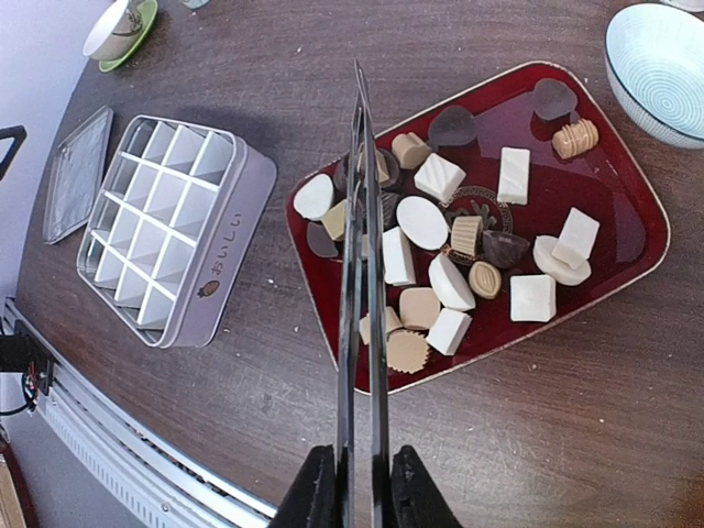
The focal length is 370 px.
Checking: how far is pixel <567, 74> from pixel <563, 138>? Report lengths in inches.
2.1 inches.
Checking: how far is pixel <188, 312> from pixel <371, 59>? Report lengths in inches.
10.3 inches.
Checking: how far is pixel <283, 128> from pixel <249, 133>? Report lengths in inches.
1.5 inches.
